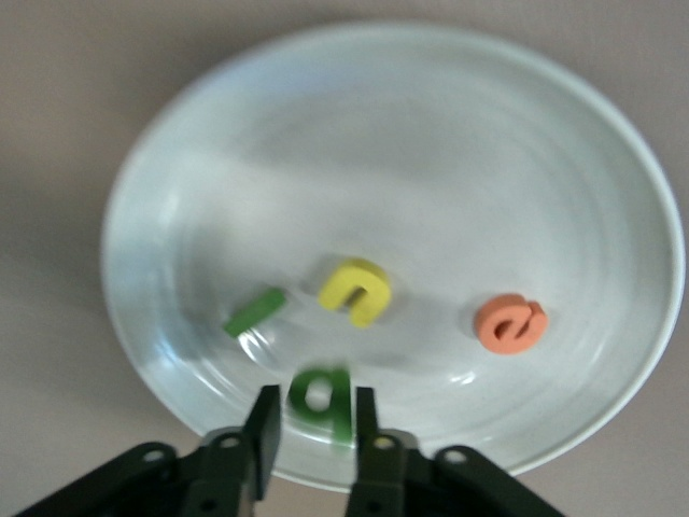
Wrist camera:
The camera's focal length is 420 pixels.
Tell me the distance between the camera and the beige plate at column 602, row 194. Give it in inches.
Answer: 5.4 inches
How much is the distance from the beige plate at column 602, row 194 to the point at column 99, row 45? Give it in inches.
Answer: 6.8 inches
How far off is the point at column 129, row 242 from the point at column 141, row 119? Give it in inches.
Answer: 1.7 inches
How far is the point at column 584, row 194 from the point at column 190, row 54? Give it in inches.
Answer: 5.4 inches
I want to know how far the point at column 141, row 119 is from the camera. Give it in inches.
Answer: 5.7 inches
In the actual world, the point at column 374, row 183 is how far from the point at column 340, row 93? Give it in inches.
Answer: 1.3 inches
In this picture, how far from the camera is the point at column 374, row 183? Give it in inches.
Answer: 5.8 inches
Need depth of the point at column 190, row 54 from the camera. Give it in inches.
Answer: 5.3 inches
